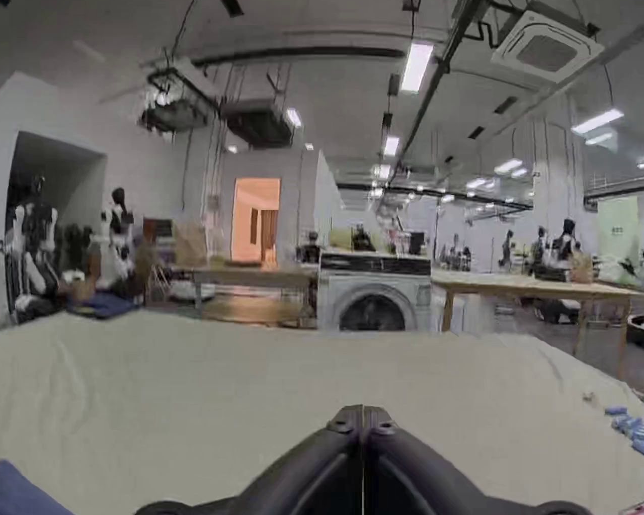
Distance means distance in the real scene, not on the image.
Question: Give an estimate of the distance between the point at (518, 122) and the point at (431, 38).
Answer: 12.6 feet

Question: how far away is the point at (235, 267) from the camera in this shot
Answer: 5.6 feet

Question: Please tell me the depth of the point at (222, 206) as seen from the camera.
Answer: 21.6 feet

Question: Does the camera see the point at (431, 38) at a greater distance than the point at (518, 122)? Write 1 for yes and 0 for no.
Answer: 0

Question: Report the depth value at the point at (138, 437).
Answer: 1.1 feet

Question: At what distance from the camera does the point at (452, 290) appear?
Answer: 4.5 feet

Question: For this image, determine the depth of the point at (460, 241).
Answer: 24.5 feet

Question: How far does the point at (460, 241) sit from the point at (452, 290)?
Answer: 22.8 feet

